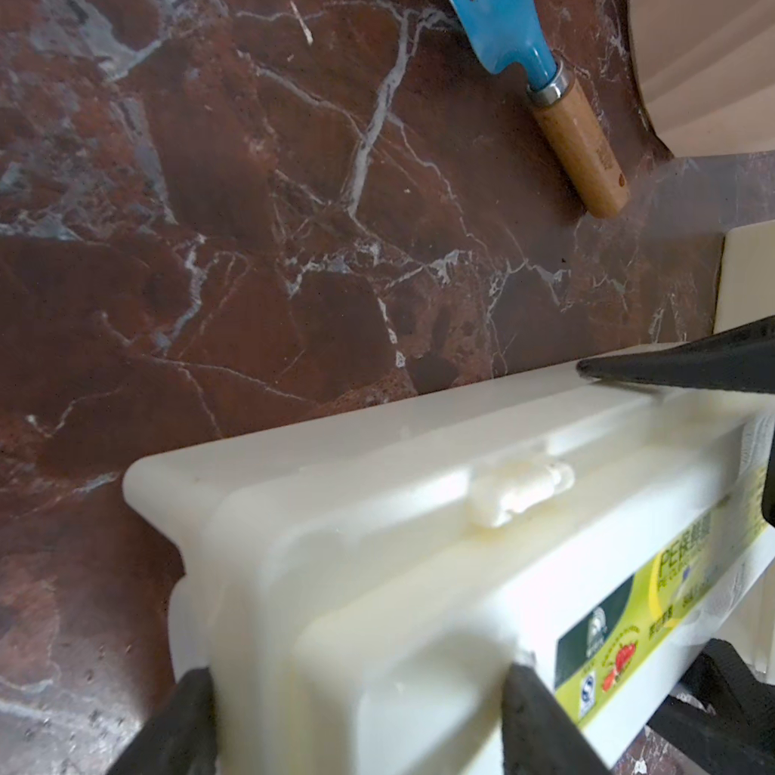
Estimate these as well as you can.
How far do the fingertips need to slide left or right to match up with the yellow-green label? Probably 6.8 cm right.
How far away from the viewer does the yellow-green label sit? It's 12.9 cm away.
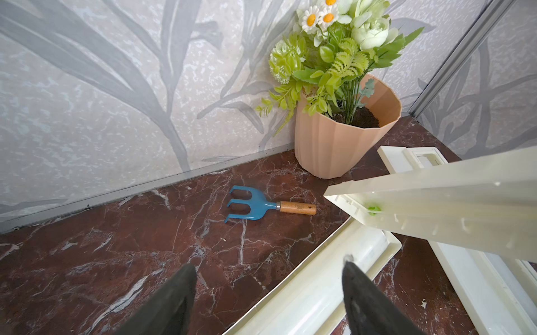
How far do the fingertips need to slide left or right to match up with the peach pot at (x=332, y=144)? Probably 12.6 cm right.
How far away from the viewer does the blue hand fork sit? It's 40.0 cm away.
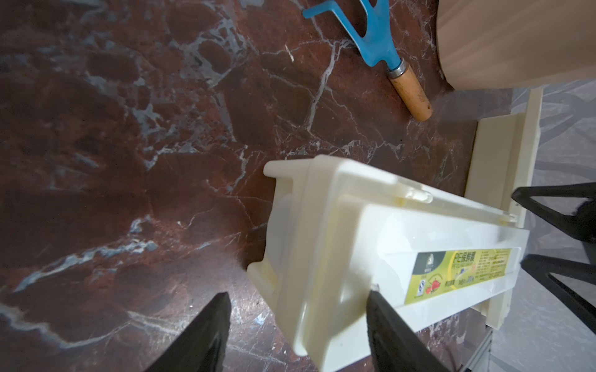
How far do the fingertips need to slide left or right to match up with the yellow-green label? Probably 10.0 cm right.
How far away from the viewer does the yellow-green label sit? It's 14.1 cm away.
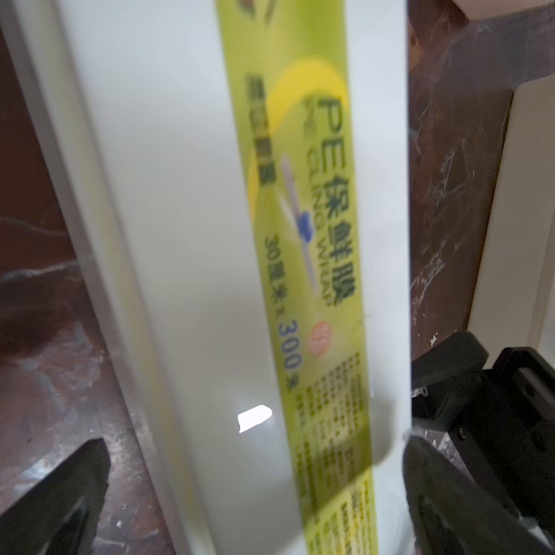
How far do the fingertips need to slide left or right to match up with the yellow-green label? Probably 0.5 cm right.
How far away from the viewer does the yellow-green label sit? It's 5.5 cm away.
